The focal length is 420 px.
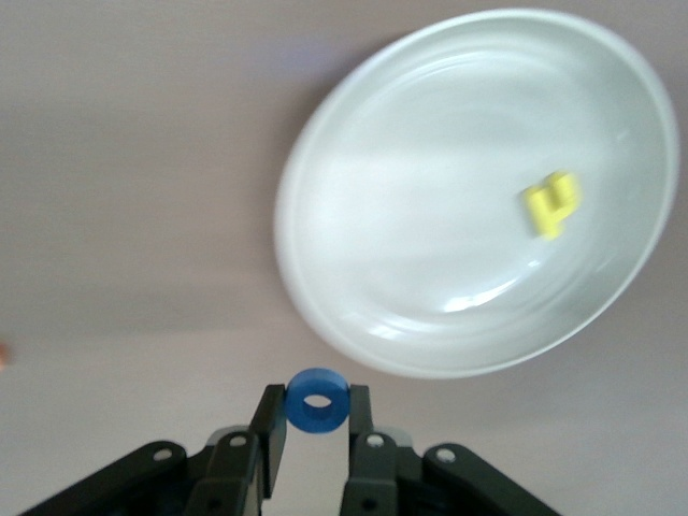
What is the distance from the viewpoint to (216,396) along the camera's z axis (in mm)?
291

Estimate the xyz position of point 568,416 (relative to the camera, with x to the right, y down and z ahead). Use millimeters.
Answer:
(171, 122, 319)

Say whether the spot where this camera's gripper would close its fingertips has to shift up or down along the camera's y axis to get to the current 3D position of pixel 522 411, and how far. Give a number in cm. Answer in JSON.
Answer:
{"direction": "down", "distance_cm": 5.6}

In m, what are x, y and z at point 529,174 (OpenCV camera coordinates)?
(0.097, -0.045, 0.220)

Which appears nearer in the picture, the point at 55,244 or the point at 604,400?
the point at 55,244

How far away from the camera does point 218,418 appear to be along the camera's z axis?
0.994 ft

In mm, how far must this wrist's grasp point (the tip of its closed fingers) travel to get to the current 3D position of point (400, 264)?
106

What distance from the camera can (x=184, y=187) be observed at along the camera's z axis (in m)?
0.217

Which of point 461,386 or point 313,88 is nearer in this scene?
point 313,88

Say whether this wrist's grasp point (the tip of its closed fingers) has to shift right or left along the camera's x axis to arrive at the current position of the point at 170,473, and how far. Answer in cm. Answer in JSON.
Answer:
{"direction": "left", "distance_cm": 3.4}

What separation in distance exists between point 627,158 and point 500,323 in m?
0.115

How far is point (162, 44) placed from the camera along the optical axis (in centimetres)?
18.5

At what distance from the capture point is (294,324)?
0.264 metres

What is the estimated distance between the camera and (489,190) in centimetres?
22.3

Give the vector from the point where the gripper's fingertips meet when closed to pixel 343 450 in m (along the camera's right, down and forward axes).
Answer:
(0.008, 0.091, 0.164)

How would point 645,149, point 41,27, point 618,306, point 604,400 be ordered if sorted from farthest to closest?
1. point 604,400
2. point 618,306
3. point 645,149
4. point 41,27

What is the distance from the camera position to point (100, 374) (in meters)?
0.276

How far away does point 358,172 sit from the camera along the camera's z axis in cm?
21.5

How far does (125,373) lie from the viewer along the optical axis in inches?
10.88

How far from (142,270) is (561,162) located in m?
0.239

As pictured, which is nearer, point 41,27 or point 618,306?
point 41,27

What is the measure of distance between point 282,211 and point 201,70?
74 millimetres

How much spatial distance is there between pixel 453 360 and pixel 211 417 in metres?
0.178

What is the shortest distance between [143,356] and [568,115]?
0.935 feet

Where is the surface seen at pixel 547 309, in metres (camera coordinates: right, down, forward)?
(0.123, 0.030, 0.254)

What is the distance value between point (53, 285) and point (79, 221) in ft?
0.157

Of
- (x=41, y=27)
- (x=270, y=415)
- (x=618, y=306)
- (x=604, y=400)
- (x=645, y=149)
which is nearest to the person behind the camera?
(x=270, y=415)
